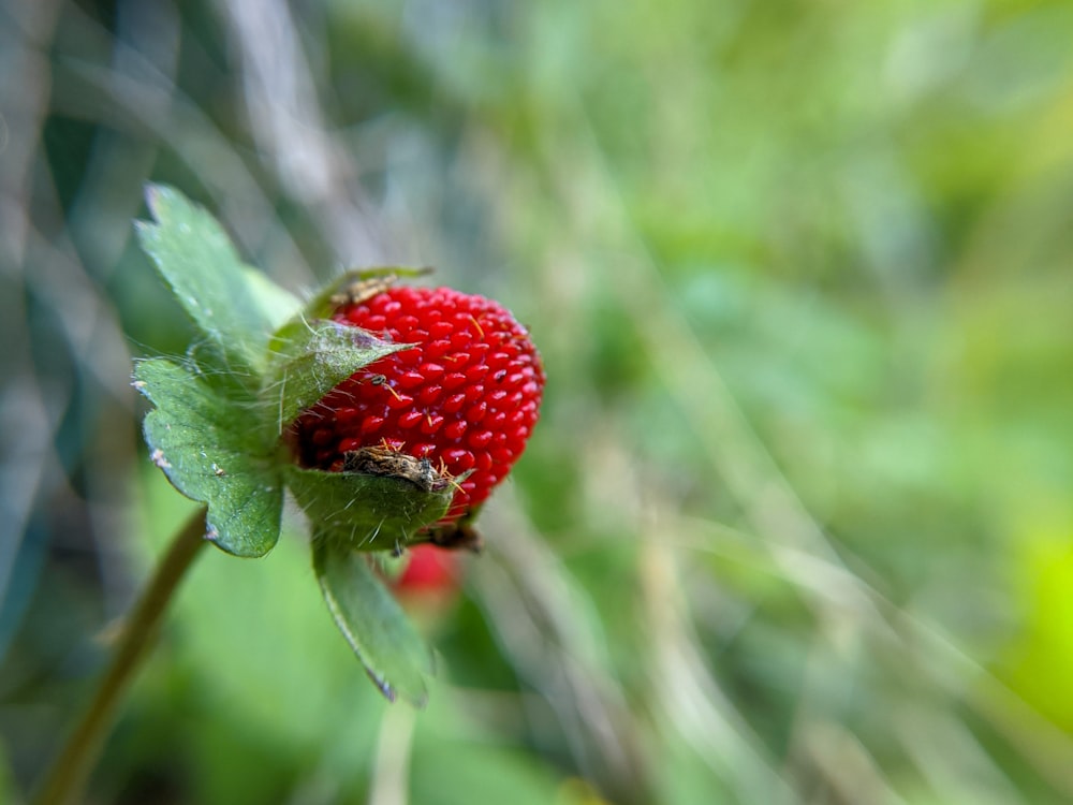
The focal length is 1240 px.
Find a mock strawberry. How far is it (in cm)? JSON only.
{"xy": [432, 391], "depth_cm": 5.4}
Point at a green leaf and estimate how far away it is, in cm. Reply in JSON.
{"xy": [211, 455], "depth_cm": 5.2}
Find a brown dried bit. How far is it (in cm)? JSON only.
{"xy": [395, 467], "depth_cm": 5.1}
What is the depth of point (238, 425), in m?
0.056
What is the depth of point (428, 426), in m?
0.054
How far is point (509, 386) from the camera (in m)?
0.056
